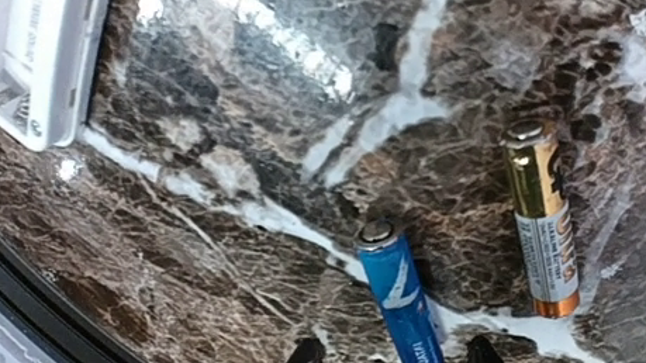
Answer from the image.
If the image were flipped left-to-right, on which side of the blue battery at (403, 298) would the gold battery at (542, 218) be, left or right? Answer in JSON. Answer: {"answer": "left"}
Sorting the blue battery at (403, 298) and the gold battery at (542, 218) by pixel row counted from the top, smallest first, which ends up first in the list: the gold battery at (542, 218) or the blue battery at (403, 298)? Answer in JSON. Answer: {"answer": "the gold battery"}
Would you be wrong to say the gold battery at (542, 218) is in neither the centre nor the left of the picture? Answer in JSON. Answer: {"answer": "no"}
